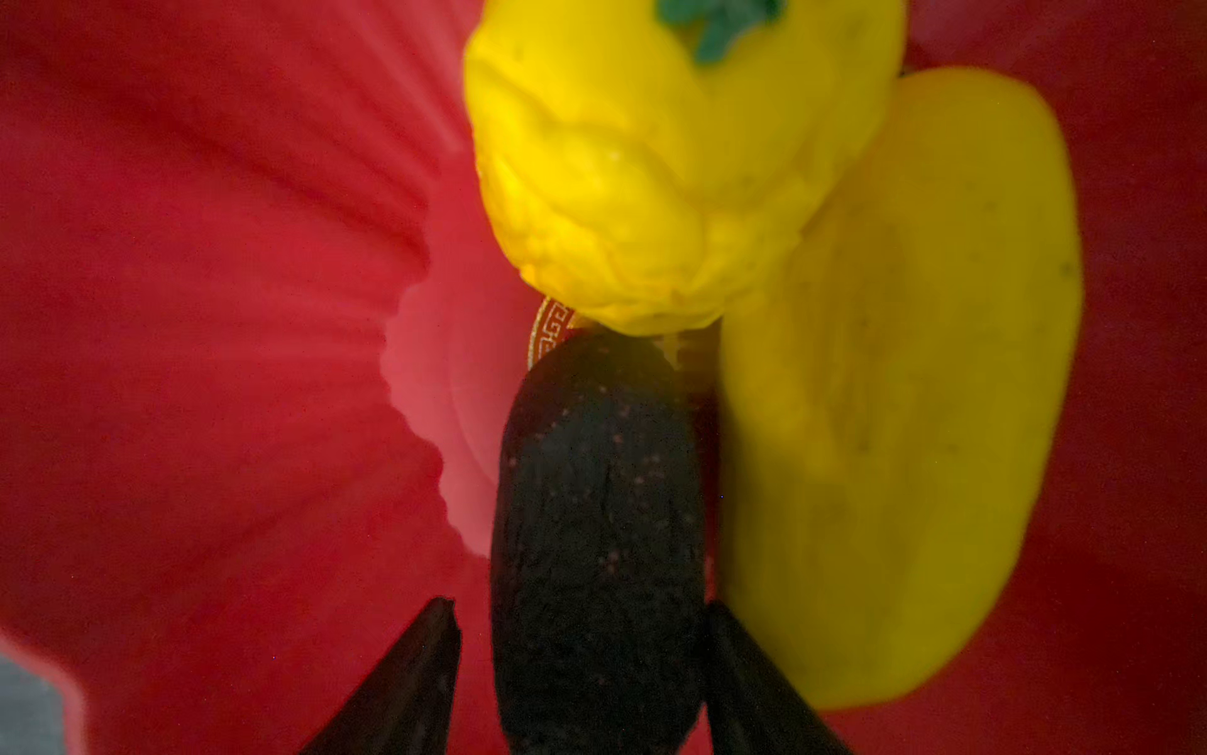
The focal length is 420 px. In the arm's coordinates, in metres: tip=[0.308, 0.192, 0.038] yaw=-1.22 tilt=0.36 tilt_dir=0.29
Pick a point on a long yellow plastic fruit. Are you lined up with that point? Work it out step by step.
Long yellow plastic fruit: at (899, 352)
Where the gripper would land: (581, 615)
Error right in the image ≈ 0.049 m
Error up in the image ≈ 0.056 m
Image right, in the arm's axes = (cos(yaw), sin(yaw)) = (cos(-1.22), sin(-1.22)) = (0.344, -0.939)
Image up, in the arm's axes = (-sin(yaw), cos(yaw)) = (0.939, 0.344)
Move = error right × image right + error up × image up = 0.049 × (0.344, -0.939) + 0.056 × (0.939, 0.344) = (0.069, -0.027) m
New position = tip + move = (0.308, 0.192) + (0.069, -0.027) = (0.377, 0.165) m
Distance to move = √(0.069² + (-0.027)²) = 0.074 m
Lined up (within 0.02 m)? 0.074 ≥ 0.02, so no
